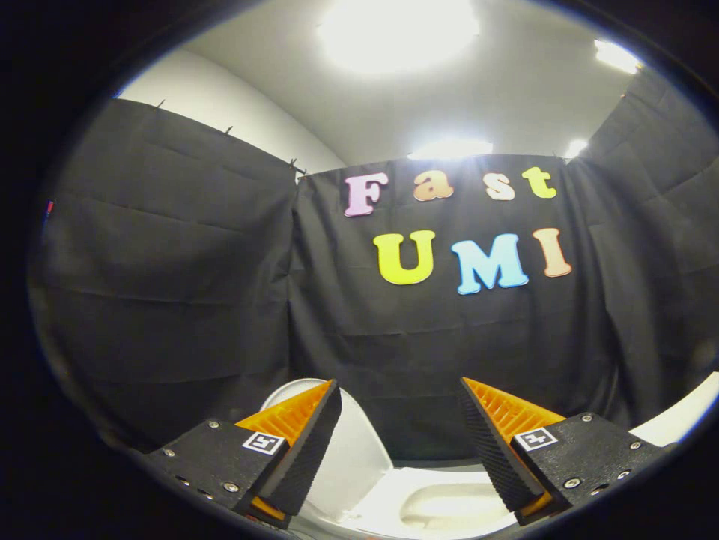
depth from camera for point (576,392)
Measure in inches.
About 28.0in.
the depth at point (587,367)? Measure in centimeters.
I'd say 72.5cm.
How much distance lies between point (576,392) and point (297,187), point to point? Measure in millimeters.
They're about 2230mm apart.
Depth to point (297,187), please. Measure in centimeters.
Roughly 161.2cm from the viewpoint.
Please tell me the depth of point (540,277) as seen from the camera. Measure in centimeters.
Looks like 97.6cm.
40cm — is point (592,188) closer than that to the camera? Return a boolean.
False
